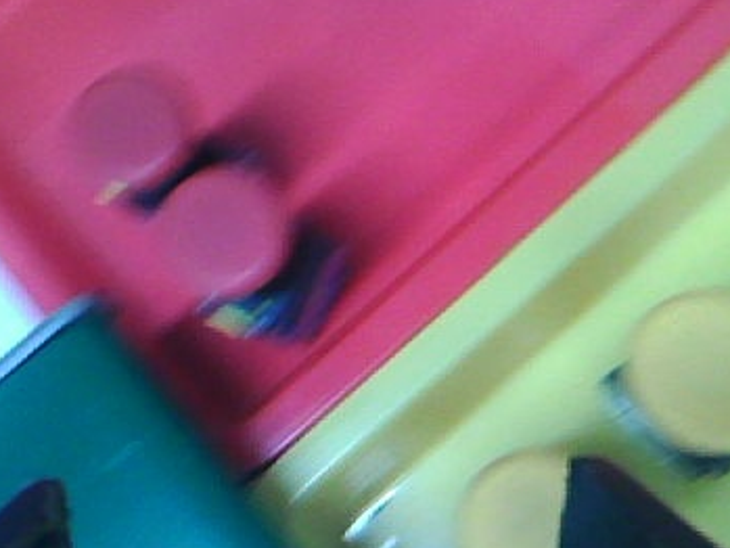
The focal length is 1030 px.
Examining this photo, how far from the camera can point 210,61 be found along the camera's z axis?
1.218 ft

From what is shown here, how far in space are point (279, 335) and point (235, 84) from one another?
10.3 centimetres

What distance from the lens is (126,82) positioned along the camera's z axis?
0.29 m

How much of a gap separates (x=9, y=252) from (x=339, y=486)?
0.13 metres

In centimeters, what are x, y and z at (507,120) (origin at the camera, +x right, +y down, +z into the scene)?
(4.7, -5.1, 34.6)

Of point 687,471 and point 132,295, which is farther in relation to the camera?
point 132,295

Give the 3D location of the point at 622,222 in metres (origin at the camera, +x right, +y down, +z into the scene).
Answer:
(0.074, -0.015, 0.304)

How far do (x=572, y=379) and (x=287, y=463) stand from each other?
9.2 cm

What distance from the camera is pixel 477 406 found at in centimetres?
32.3

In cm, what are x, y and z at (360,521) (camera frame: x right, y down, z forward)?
(-0.1, 7.7, 32.1)

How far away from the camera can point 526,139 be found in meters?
0.34

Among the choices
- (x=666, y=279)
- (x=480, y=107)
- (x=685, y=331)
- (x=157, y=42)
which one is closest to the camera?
(x=685, y=331)

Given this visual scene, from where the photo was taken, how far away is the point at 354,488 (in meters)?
0.31

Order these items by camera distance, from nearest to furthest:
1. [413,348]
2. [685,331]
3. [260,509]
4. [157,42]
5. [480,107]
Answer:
1. [685,331]
2. [260,509]
3. [413,348]
4. [480,107]
5. [157,42]

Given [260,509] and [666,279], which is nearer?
[260,509]

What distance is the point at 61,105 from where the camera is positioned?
37.8cm

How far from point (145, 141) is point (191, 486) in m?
0.10

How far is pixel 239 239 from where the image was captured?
0.27 metres

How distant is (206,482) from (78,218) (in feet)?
0.45

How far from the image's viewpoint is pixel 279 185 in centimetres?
35.5

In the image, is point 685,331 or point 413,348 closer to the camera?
point 685,331

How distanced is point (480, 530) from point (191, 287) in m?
0.10

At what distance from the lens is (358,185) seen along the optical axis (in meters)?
0.35
